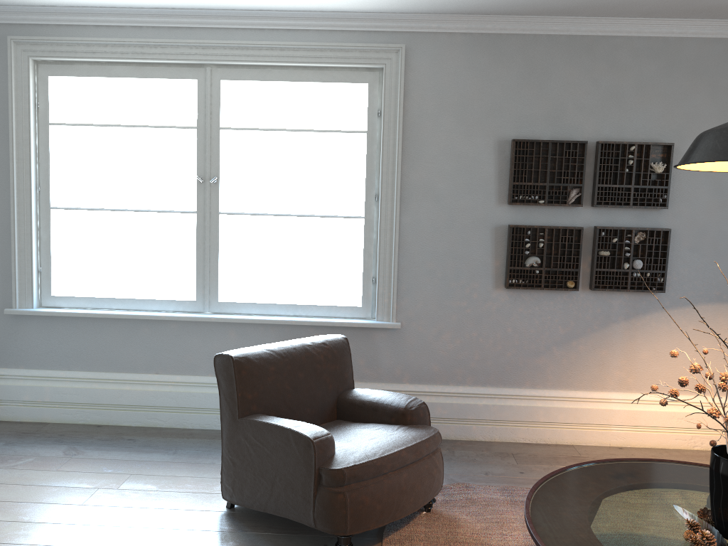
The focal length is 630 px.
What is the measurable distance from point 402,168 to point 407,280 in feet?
2.41

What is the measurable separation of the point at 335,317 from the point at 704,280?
7.93 ft

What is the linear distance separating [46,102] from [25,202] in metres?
0.68

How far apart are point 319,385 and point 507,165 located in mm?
1886

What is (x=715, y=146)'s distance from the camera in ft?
5.99

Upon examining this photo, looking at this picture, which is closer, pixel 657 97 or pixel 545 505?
pixel 545 505

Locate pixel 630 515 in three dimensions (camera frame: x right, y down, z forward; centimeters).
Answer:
(91, 84, 215)

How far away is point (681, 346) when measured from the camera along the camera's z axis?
4.14m

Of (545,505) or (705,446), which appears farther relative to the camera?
(705,446)

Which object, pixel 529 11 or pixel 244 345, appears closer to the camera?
pixel 529 11

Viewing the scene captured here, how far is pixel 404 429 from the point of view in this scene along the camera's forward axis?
3064 millimetres

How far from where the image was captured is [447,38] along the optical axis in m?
4.02

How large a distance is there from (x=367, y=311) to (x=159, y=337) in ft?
4.66

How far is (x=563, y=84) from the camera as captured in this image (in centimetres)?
402

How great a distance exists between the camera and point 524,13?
387cm

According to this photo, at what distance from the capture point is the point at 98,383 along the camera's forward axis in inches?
169

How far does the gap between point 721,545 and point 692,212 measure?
2647 mm

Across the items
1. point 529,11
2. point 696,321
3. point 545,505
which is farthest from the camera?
point 696,321

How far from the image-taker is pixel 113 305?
4.29m

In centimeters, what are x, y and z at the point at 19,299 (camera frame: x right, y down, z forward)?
(-232, 21, 425)

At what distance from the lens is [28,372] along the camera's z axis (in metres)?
4.30

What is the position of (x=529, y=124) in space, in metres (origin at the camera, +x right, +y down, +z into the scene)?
(1.06, -0.93, 4.05)

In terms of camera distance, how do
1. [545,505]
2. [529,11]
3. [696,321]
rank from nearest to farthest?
[545,505]
[529,11]
[696,321]
